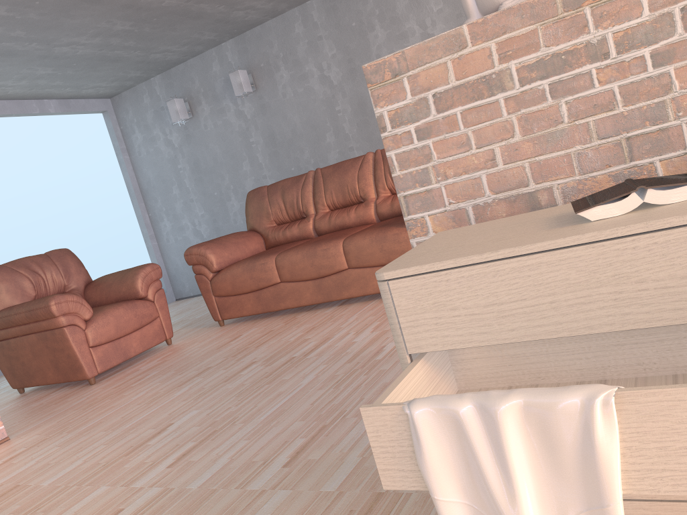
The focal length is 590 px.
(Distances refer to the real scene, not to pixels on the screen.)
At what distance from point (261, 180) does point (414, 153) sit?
4817mm

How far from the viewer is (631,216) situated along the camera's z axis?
0.94 meters

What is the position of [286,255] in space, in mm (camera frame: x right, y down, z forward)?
(-396, -12, 4106)

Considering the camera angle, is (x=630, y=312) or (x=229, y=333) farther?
(x=229, y=333)

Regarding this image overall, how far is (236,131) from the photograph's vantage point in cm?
616

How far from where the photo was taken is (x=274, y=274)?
418 centimetres

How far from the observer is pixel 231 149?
6244 millimetres

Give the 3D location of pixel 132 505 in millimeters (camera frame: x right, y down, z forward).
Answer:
(-666, 785, 1879)

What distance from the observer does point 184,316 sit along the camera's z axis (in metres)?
5.69

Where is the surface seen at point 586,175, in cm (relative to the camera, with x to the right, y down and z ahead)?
(54, -18, 131)

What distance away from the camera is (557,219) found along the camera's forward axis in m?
1.12

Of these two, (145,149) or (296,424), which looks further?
(145,149)

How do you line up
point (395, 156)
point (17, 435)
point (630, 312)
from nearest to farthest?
1. point (630, 312)
2. point (395, 156)
3. point (17, 435)

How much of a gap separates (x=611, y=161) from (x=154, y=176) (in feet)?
20.5

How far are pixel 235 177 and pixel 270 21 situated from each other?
1.60 meters

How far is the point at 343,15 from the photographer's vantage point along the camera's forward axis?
5.32 m

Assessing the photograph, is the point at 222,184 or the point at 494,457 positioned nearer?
the point at 494,457

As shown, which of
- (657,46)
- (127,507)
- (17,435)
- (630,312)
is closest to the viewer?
(630,312)

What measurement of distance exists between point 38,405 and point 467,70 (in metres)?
3.44

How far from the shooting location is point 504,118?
4.46 ft

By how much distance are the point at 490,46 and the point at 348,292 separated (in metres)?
2.70

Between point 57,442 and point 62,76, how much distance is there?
13.0ft

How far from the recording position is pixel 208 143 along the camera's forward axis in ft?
20.9
